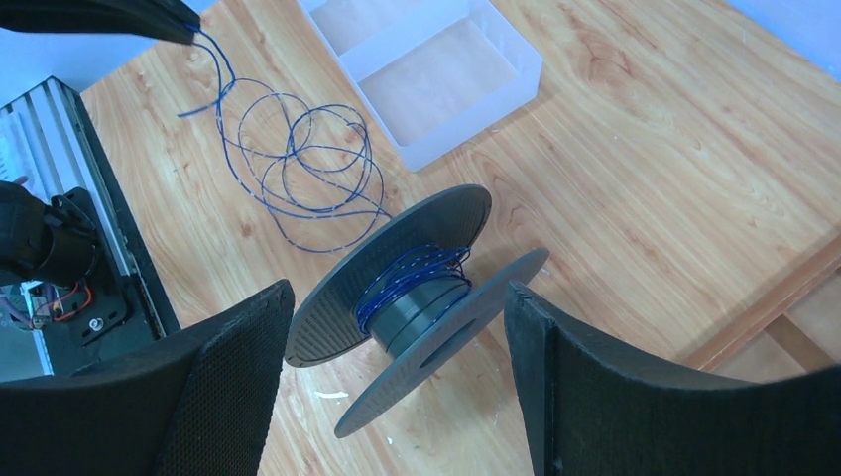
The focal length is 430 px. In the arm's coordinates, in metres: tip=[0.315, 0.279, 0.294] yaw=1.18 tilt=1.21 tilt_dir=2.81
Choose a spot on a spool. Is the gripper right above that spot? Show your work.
Spool: pixel (459, 212)
Going straight down, the gripper lands at: (428, 323)
Offset right in the picture ≈ 0.016 m
Offset up in the picture ≈ 0.085 m
Picture right, in the arm's axes = (cos(yaw), sin(yaw)) = (cos(1.18), sin(1.18)) = (0.381, 0.925)
Picture up, in the arm's axes = (-sin(yaw), cos(yaw)) = (-0.925, 0.381)
Move = offset right * picture right + offset up * picture up = 0.016 * (0.381, 0.925) + 0.085 * (-0.925, 0.381) = (-0.073, 0.047) m
Goal = tip + move = (0.315, 0.279) + (-0.073, 0.047) = (0.242, 0.326) m
Distance to move = sqrt((-0.073)^2 + 0.047^2) = 0.087 m
Lined up (within 0.02 m)? 0.087 >= 0.02, so no
